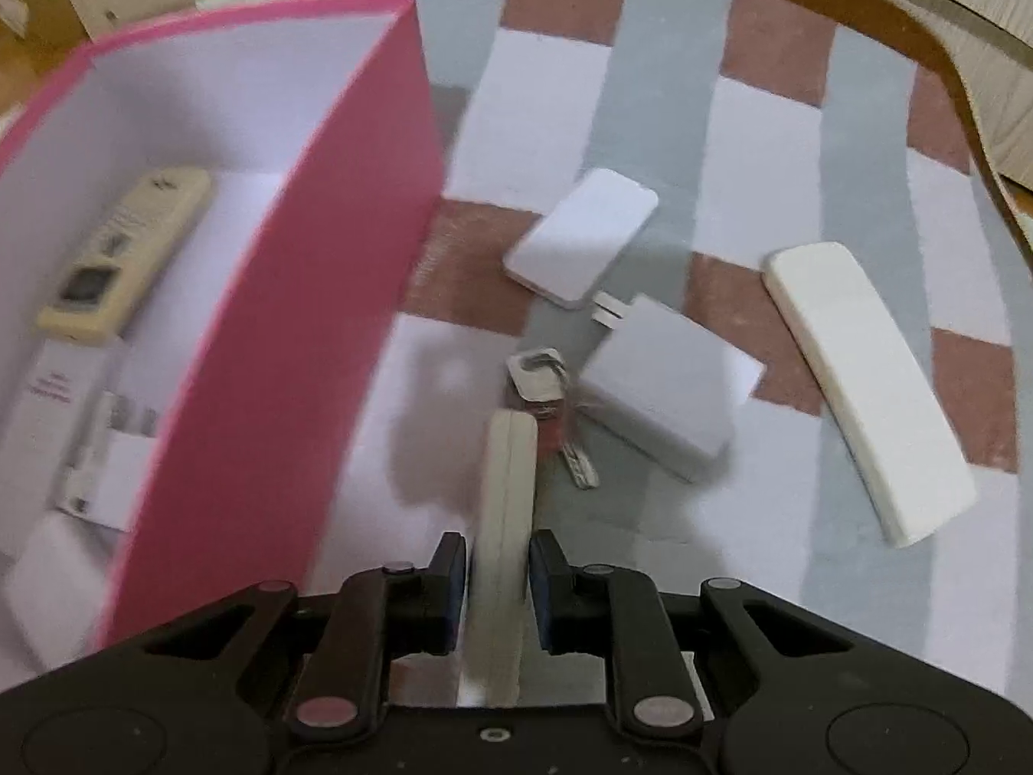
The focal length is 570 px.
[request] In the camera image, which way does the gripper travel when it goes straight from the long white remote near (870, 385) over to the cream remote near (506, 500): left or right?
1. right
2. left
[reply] 2
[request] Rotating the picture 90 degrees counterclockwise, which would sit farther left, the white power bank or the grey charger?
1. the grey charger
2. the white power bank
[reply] 2
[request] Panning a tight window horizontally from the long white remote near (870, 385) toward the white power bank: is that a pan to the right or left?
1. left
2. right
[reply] 1
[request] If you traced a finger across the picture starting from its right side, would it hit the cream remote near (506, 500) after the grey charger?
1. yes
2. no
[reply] 1
